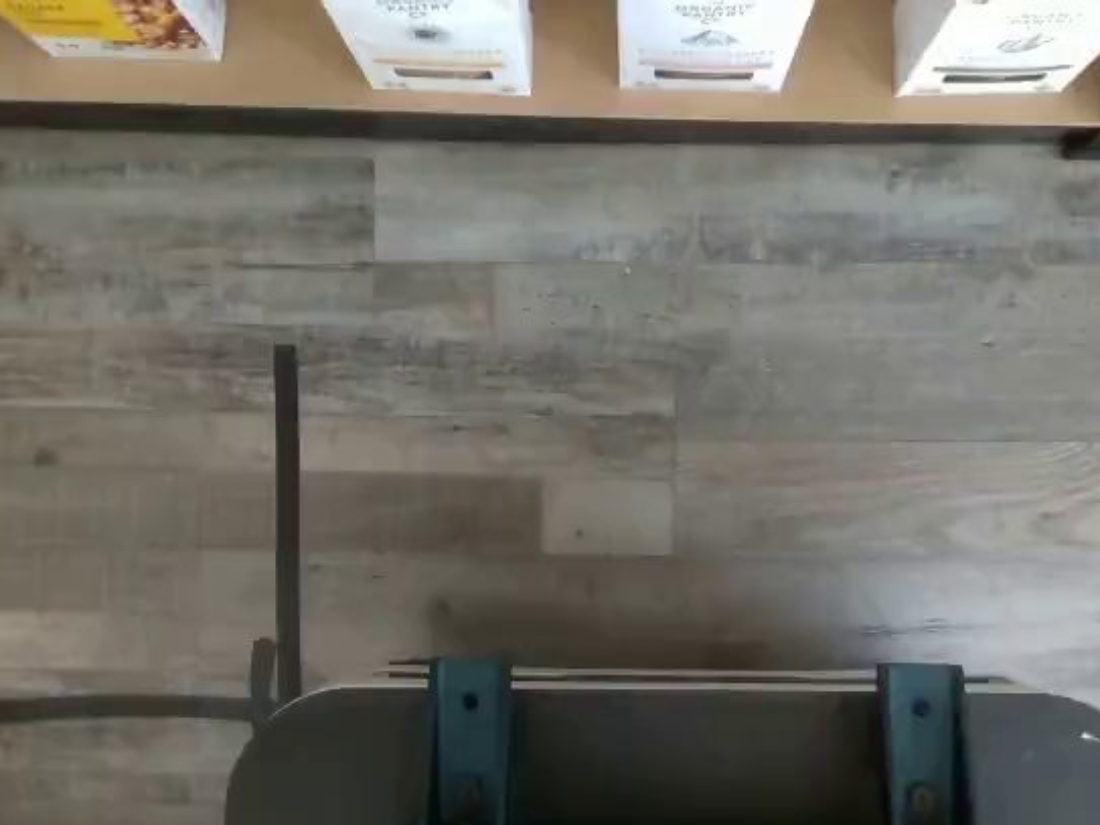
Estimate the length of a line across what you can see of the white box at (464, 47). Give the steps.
Actual size ≈ 12.4 cm
Edges: (349, 47), (531, 47)
Size in the image = 531 - 349 = 182 px
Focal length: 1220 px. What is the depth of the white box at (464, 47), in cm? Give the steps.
Distance = focal length × actual size / size in the image = 1220 × 12.4 / 182 = 83.1 cm
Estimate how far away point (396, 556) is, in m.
1.00
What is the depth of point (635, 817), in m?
0.66
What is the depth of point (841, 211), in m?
0.99
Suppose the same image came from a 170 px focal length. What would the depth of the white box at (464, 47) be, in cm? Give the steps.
Distance = focal length × actual size / size in the image = 170 × 12.4 / 182 = 11.6 cm
